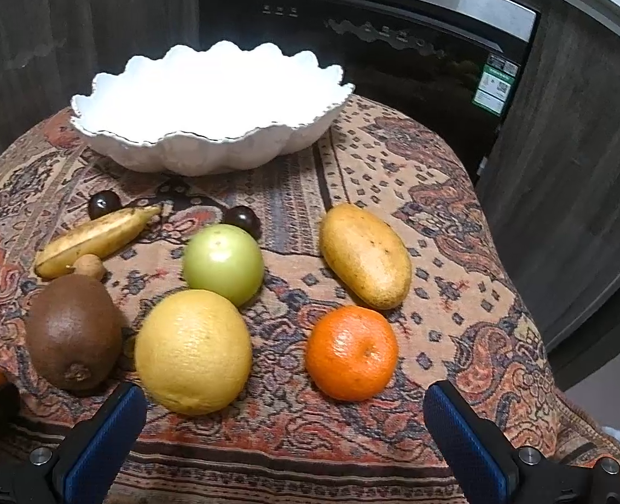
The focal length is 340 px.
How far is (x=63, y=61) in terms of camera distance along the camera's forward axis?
393mm

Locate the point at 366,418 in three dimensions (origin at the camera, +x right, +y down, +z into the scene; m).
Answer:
(0.031, 0.086, 0.160)

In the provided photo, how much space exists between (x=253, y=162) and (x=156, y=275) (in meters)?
0.115

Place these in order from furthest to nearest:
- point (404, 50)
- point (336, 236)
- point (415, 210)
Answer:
point (404, 50) → point (415, 210) → point (336, 236)

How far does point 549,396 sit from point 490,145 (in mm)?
390

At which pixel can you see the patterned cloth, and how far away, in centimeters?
(290, 499), 12.6 centimeters

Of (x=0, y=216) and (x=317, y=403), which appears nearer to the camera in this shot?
(x=317, y=403)

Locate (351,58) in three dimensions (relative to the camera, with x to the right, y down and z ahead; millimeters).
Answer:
(71, -313, 481)

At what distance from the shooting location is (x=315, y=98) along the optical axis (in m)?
0.350

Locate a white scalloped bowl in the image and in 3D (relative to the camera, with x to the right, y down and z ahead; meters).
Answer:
(219,149), at (-0.063, -0.075, 0.230)

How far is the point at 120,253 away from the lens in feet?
0.712

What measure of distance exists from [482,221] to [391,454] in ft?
0.797

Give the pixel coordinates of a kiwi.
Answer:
[74,332]

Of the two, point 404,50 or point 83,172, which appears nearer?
point 83,172

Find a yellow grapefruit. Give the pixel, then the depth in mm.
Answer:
[193,350], 126 mm

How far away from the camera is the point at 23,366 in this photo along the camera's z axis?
0.143 metres

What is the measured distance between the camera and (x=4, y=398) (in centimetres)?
11.2

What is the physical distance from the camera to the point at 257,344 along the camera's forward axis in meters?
0.184

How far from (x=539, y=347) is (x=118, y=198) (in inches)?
13.64

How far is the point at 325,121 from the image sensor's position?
267 millimetres

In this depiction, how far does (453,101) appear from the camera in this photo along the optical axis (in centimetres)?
43.7
